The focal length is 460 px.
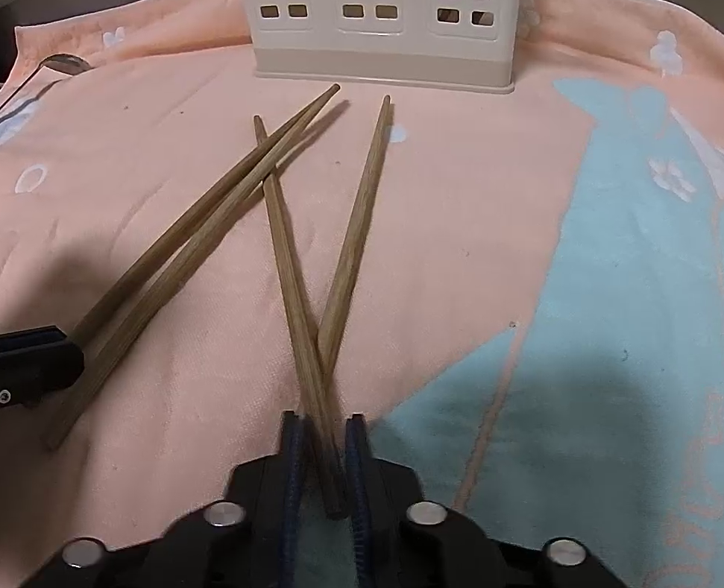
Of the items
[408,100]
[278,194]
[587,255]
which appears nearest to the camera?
[587,255]

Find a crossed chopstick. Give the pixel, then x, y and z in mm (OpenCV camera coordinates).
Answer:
(293, 268), at (-26, -10, 175)

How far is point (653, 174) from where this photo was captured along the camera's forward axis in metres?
0.23

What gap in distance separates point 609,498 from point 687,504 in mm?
32

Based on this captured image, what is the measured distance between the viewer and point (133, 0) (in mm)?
369

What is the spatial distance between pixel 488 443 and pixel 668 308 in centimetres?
10.3

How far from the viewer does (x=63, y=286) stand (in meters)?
0.18

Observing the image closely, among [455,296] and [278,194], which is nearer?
[455,296]

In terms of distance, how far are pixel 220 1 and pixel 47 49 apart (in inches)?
10.02

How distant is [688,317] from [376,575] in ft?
0.55

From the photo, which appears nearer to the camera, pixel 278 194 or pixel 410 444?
pixel 410 444

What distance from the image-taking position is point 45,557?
102 mm

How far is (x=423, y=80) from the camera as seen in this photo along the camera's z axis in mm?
290

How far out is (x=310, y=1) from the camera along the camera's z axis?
261 millimetres

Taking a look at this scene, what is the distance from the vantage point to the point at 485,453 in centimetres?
12.8

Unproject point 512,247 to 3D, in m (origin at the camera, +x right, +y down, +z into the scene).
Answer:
(0.064, -0.020, 0.186)

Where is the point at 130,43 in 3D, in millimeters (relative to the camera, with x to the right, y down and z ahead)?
(-231, -264, 380)

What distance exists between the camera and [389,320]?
0.530ft
